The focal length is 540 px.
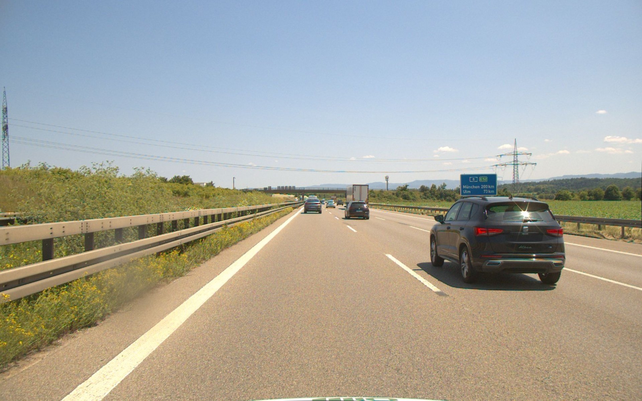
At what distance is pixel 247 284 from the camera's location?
9.66 metres

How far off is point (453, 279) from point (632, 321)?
13.0 feet

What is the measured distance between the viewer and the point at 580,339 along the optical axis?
5964 millimetres

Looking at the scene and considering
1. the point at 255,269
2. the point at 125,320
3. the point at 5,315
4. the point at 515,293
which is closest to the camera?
the point at 5,315

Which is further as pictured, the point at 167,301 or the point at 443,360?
the point at 167,301

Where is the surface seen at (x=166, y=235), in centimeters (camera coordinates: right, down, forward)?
(-336, 77, 1136)

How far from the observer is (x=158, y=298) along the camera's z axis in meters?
8.17

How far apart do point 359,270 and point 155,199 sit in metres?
5.02

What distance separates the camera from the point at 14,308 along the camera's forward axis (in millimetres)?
4983

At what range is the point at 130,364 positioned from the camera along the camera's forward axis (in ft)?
16.2

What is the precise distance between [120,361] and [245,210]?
2276cm

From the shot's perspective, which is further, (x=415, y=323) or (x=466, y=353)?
(x=415, y=323)

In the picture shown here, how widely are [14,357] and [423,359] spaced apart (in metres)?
3.70

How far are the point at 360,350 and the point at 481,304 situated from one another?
315 cm

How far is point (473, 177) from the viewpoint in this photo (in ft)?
172

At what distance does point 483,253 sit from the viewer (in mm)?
9153

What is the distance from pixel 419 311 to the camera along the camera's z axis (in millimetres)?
7442

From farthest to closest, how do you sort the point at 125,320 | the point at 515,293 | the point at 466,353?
the point at 515,293
the point at 125,320
the point at 466,353

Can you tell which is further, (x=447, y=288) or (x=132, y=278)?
(x=447, y=288)

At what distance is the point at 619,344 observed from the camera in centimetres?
587

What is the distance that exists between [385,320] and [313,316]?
96 centimetres

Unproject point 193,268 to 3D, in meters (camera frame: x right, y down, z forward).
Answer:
(-2.89, 1.48, 11.77)

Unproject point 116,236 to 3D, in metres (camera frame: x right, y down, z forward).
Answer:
(-3.80, 0.68, 9.80)
